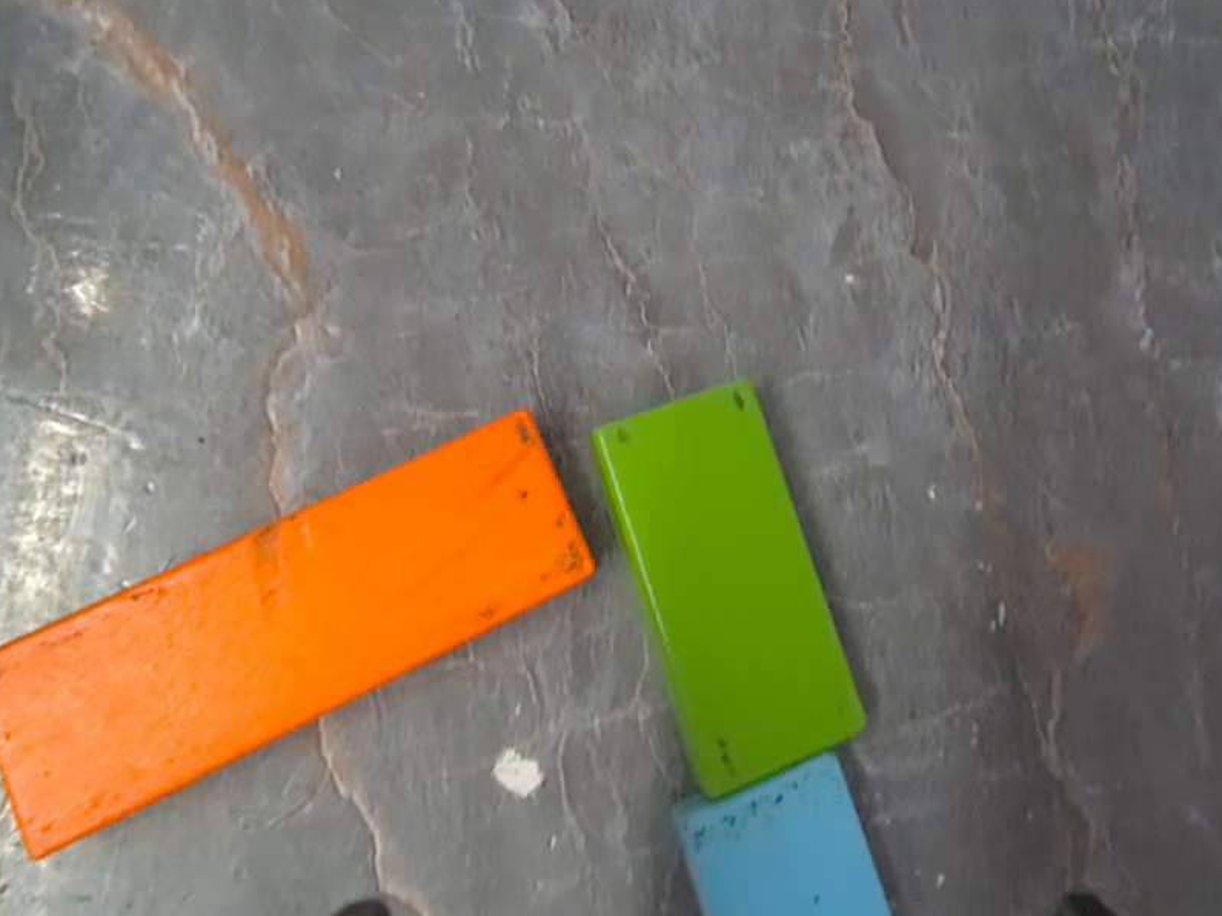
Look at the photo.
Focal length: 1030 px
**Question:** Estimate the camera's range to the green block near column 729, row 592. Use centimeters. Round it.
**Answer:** 18

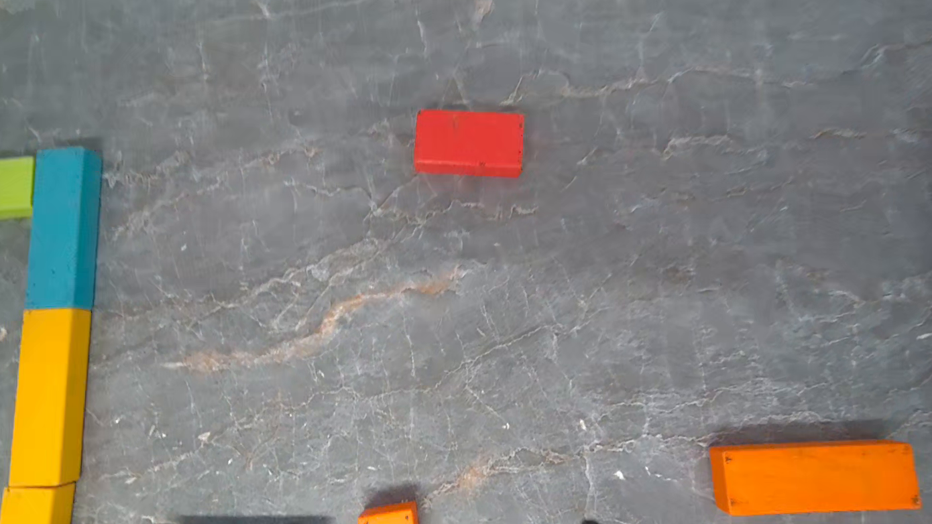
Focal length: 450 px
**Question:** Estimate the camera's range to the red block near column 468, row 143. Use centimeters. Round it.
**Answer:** 25

